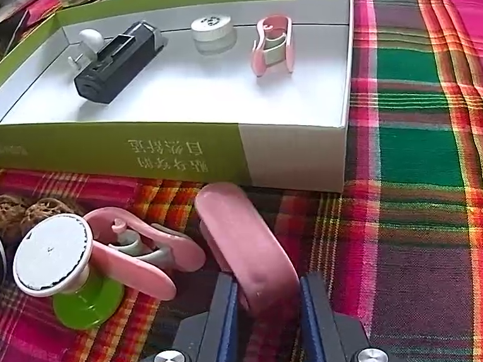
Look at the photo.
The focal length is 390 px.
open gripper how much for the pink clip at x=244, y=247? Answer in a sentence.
The breadth of the pink clip at x=244, y=247 is about 2.0 centimeters.

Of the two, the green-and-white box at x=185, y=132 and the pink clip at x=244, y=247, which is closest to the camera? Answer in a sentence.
In the depth comparison of the green-and-white box at x=185, y=132 and the pink clip at x=244, y=247, the closer one is the pink clip.

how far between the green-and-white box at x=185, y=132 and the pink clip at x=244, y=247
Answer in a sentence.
The segment joining the green-and-white box at x=185, y=132 and the pink clip at x=244, y=247 has a length of 5.1 centimeters.

